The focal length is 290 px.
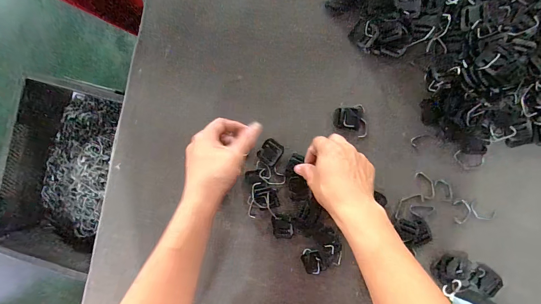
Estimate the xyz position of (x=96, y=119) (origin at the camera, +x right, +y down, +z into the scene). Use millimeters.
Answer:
(-364, -68, 618)

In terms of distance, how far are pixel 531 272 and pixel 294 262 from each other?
0.982 feet

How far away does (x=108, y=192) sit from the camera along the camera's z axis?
45.6 cm

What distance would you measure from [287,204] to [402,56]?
244 millimetres

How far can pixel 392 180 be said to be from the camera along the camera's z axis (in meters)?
0.39

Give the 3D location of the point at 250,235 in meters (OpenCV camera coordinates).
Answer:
(-0.029, 0.121, 0.424)

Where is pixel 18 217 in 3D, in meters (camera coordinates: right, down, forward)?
(-0.497, 0.129, 0.582)

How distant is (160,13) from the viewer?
0.44m

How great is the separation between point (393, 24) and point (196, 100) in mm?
287

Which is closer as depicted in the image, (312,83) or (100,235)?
(312,83)

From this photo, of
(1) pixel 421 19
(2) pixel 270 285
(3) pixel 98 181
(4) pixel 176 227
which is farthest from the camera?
(3) pixel 98 181

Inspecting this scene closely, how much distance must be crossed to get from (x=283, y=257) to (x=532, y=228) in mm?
320

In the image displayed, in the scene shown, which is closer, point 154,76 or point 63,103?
point 154,76

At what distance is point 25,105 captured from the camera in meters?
0.56

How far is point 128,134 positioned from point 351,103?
12.95 inches

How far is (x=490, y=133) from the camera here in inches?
14.43

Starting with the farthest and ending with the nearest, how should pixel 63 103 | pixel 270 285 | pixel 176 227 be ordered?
1. pixel 63 103
2. pixel 270 285
3. pixel 176 227

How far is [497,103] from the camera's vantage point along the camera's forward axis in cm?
35.7

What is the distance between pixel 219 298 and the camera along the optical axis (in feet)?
1.43

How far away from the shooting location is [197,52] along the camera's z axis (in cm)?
44.1

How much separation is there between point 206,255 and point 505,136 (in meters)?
0.42

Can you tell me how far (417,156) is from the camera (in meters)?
0.38

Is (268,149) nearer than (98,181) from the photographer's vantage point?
Yes
